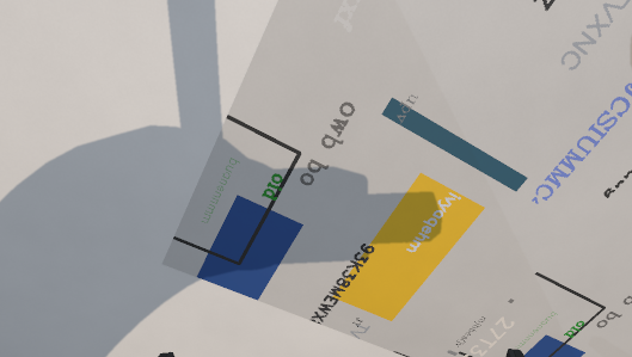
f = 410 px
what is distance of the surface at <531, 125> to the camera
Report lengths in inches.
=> 6.2 inches
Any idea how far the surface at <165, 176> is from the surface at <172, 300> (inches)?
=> 2.6 inches
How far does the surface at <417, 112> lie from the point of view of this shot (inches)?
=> 6.2 inches
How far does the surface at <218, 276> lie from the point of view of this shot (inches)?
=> 7.7 inches
